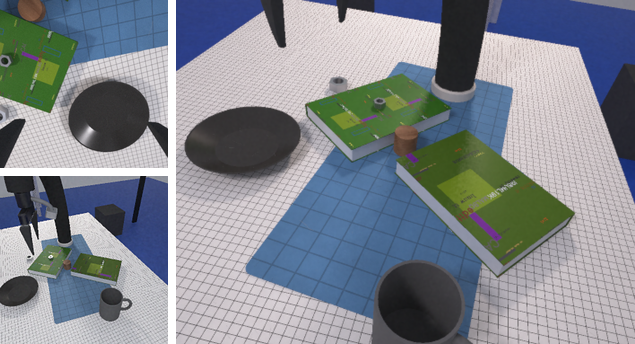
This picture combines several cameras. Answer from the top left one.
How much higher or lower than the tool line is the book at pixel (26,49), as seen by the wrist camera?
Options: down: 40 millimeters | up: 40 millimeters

up: 40 millimeters

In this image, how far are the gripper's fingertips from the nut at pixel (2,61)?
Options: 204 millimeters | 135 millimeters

204 millimeters

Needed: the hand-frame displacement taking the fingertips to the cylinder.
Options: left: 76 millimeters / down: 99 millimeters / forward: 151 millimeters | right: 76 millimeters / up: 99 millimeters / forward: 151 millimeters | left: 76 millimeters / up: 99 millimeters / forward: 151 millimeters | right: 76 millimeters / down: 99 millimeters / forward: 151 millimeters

left: 76 millimeters / up: 99 millimeters / forward: 151 millimeters

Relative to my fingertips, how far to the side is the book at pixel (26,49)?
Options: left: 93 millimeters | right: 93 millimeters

left: 93 millimeters

